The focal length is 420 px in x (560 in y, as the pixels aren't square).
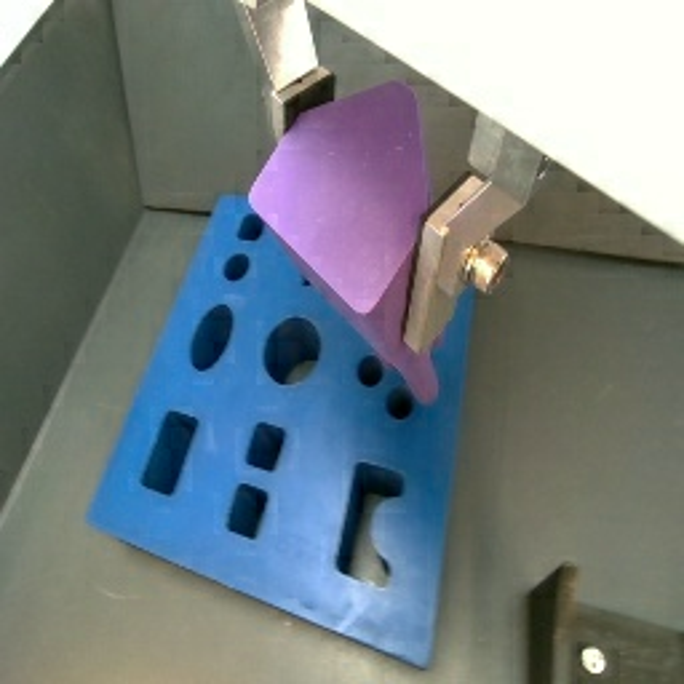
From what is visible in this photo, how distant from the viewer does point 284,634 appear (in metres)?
0.275

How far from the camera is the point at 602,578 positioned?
0.838 feet

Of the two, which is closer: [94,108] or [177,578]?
[177,578]

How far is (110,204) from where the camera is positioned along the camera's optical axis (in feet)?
1.425

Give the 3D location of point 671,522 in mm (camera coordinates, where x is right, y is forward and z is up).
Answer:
(213, 261, -84)

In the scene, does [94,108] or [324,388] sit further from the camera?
[94,108]

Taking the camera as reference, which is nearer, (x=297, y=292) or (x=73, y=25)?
(x=297, y=292)

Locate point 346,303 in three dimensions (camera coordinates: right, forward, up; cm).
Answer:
(0.3, 12.0, 0.9)

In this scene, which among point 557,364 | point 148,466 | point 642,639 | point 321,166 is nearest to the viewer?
point 321,166

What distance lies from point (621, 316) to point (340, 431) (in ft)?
0.757

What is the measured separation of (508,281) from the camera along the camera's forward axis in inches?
13.79

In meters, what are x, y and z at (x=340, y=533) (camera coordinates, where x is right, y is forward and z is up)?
(0.004, 0.246, -0.083)

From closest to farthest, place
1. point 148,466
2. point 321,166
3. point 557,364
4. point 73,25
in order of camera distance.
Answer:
point 321,166 → point 148,466 → point 557,364 → point 73,25

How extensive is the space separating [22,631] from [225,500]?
0.187 meters

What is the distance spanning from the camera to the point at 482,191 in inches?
4.06

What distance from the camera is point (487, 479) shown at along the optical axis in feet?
0.955

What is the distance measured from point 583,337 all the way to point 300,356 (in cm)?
22.1

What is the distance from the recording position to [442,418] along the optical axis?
0.860ft

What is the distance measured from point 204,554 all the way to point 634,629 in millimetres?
253

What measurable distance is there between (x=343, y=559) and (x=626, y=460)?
19.7 cm

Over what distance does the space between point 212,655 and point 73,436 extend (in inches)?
7.81

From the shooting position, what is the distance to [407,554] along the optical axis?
0.235 meters

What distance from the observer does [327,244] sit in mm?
124
